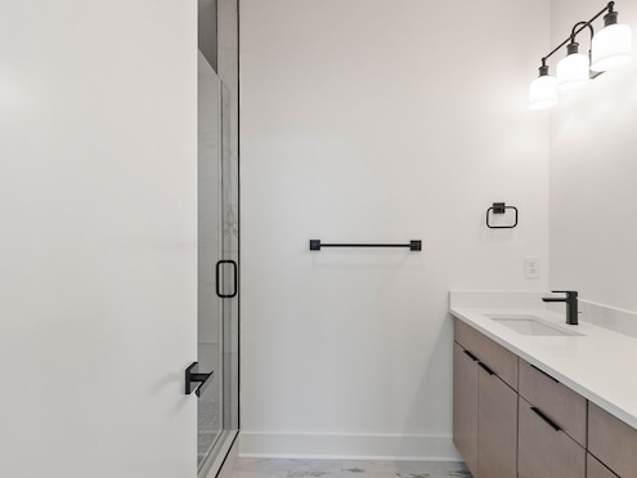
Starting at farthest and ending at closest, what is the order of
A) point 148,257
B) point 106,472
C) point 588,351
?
point 588,351
point 148,257
point 106,472

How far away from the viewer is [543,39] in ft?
7.86

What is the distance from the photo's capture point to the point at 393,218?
244 centimetres

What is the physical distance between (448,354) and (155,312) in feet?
6.54

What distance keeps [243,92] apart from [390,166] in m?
0.96

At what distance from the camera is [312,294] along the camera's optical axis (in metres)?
2.45

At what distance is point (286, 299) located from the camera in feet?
8.04

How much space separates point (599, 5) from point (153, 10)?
2.07m

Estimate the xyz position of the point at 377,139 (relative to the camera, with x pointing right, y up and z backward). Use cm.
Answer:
(35, 58, -244)

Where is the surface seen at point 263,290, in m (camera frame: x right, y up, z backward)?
(-0.33, -0.30, -2.46)

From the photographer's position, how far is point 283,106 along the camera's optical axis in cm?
246

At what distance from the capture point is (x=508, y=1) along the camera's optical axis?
7.89ft

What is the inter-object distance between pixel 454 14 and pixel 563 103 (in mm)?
789

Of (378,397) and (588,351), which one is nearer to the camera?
(588,351)

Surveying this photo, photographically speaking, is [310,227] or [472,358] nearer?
[472,358]

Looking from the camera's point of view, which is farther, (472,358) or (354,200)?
(354,200)

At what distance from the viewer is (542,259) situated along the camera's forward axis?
2.40 m

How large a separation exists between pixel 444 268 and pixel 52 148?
2189 mm

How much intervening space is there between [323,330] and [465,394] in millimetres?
837

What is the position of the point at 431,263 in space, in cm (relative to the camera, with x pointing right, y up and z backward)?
(66, -14, -243)

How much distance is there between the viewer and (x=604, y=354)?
1.42 m

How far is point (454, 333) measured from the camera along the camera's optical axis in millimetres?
2389

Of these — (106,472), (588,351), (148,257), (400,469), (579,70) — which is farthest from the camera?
(400,469)
